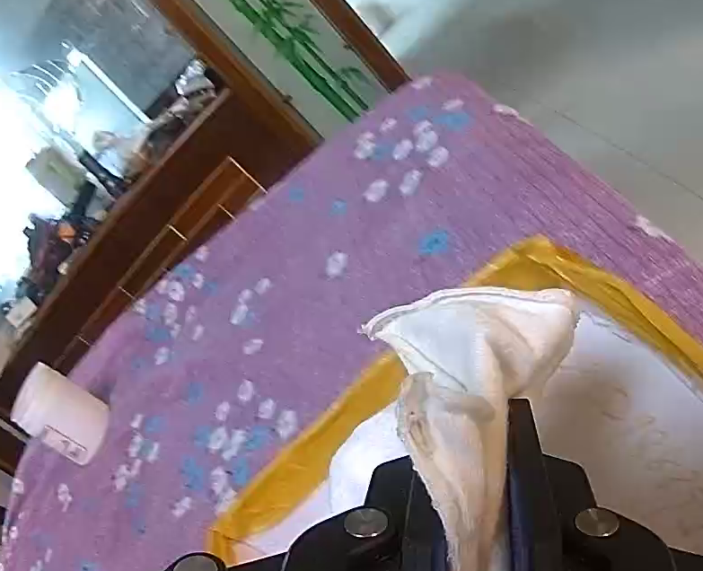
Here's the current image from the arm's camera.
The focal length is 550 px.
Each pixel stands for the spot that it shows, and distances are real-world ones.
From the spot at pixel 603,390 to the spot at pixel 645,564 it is 147 mm.
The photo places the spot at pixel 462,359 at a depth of 114 mm.
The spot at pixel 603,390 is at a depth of 195 mm.
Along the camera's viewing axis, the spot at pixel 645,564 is 61 mm out.
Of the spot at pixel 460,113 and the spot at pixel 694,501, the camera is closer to the spot at pixel 694,501.
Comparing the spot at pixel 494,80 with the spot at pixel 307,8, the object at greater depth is the spot at pixel 494,80.
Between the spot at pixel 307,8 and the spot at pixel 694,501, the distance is 1287 mm.
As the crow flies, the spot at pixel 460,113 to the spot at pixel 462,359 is 385 mm.
